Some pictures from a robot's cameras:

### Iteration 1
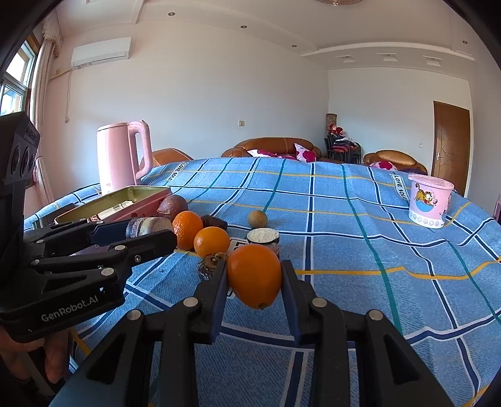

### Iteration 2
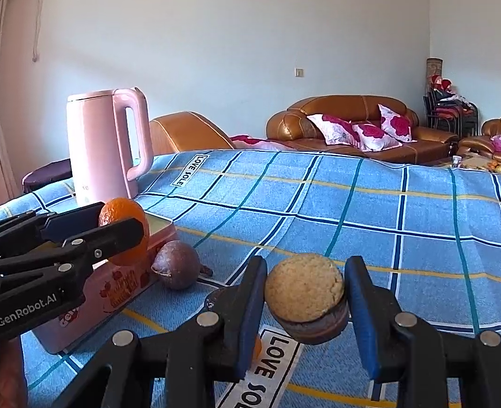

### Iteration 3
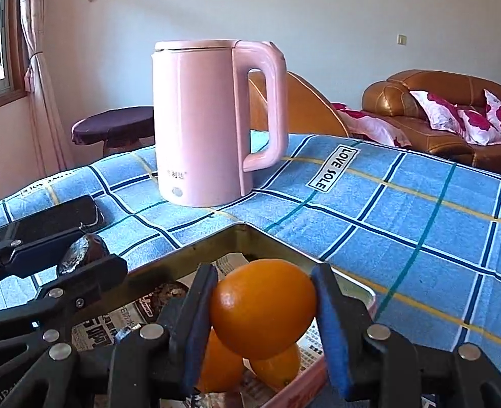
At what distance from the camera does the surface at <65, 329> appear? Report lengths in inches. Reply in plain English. The camera sees the surface at <65, 329> at a depth of 4.3 inches.
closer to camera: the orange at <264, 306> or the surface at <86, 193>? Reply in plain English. Comparing the orange at <264, 306> and the surface at <86, 193>, the smaller distance from the camera belongs to the orange at <264, 306>.
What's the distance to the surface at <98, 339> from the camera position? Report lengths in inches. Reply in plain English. The depth of the surface at <98, 339> is 8.3 inches.
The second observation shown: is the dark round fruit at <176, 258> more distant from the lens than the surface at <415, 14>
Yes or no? No.
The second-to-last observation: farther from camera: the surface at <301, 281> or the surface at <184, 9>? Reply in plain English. As for the surface at <301, 281> and the surface at <184, 9>, the farther away is the surface at <184, 9>.
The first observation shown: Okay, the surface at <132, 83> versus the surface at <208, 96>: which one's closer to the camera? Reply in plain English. Comparing how far the surface at <132, 83> and the surface at <208, 96> are from the camera, the nearer is the surface at <132, 83>.
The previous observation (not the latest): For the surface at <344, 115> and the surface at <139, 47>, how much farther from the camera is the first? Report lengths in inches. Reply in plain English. The distance from the camera to the surface at <344, 115> exceeds that to the surface at <139, 47> by 25.8 inches.
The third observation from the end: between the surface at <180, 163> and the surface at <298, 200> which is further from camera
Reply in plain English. Looking at the surface at <180, 163> and the surface at <298, 200>, the one further back is the surface at <180, 163>.
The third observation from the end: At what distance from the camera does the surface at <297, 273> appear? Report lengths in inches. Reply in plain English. The camera is separated from the surface at <297, 273> by 7.0 inches.
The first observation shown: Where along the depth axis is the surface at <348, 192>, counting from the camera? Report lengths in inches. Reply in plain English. The surface at <348, 192> lies at roughly 15.0 inches from the camera.
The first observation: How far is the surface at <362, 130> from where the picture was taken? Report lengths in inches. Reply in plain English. The range from the camera to the surface at <362, 130> is 134.9 inches.
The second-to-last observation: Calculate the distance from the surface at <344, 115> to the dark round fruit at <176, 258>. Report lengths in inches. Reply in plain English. The 3D distance between the surface at <344, 115> and the dark round fruit at <176, 258> comes to 109.3 inches.
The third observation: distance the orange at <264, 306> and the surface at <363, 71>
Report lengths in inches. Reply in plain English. A string stretched from the orange at <264, 306> to the surface at <363, 71> would measure 103.9 inches.
